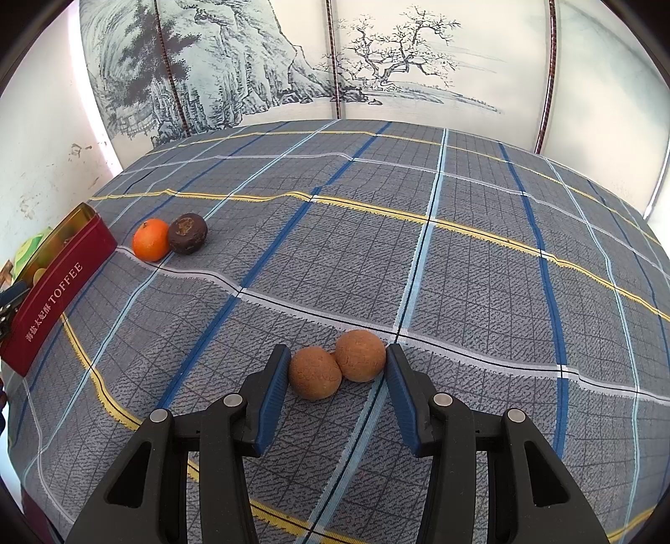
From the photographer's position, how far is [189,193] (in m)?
0.28

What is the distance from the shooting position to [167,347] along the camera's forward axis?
13.7 centimetres

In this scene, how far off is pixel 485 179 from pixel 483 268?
0.518 feet

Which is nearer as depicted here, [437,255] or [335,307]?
[335,307]

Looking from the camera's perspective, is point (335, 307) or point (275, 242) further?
point (275, 242)

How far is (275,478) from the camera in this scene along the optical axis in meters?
0.09

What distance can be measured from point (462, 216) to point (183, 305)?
23.4cm

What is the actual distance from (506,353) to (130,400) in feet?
0.75

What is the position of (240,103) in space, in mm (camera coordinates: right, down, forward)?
(-259, -491, 542)

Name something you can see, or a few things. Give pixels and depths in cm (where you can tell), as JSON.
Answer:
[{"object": "tin", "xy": [53, 289]}, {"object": "plaid grey cloth", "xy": [460, 272], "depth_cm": 16.0}]

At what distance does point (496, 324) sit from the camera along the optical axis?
132 mm

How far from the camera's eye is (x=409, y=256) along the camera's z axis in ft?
0.57

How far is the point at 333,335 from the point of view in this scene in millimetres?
138

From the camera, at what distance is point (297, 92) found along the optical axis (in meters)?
0.51

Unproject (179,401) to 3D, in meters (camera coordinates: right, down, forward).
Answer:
(-0.087, 0.066, 0.114)

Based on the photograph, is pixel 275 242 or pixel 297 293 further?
pixel 275 242

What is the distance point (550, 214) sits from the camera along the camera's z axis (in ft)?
0.67

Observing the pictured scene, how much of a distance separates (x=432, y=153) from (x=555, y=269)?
8.69 inches
